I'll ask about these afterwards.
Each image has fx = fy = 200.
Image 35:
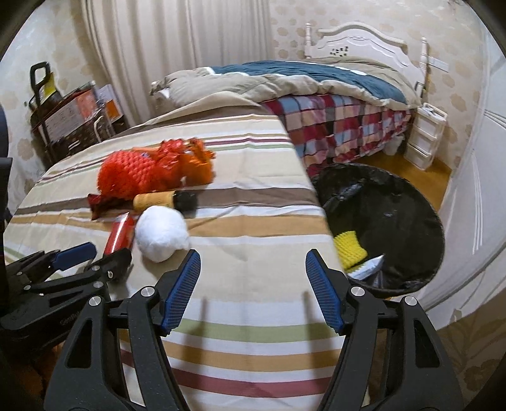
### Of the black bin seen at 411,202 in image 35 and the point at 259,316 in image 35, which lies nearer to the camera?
The point at 259,316 in image 35

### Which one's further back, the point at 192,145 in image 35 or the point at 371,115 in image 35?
The point at 371,115 in image 35

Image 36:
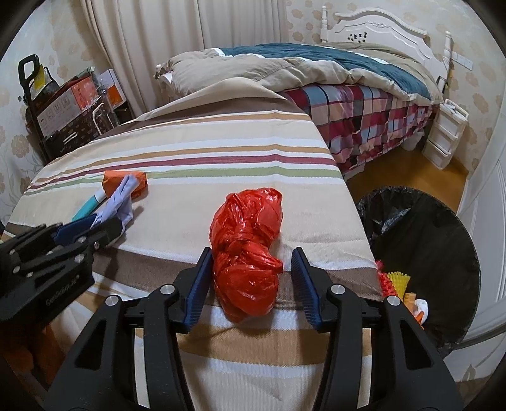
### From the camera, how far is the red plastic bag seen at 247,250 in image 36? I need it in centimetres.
9.9 centimetres

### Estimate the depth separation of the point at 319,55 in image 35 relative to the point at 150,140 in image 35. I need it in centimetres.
148.5 centimetres

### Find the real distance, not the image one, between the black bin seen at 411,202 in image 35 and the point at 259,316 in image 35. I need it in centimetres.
36.7 centimetres

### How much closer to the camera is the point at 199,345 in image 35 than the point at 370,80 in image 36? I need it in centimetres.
36.5 centimetres

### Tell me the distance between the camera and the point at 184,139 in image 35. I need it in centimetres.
32.9 centimetres

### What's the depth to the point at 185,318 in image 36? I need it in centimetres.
6.4 centimetres

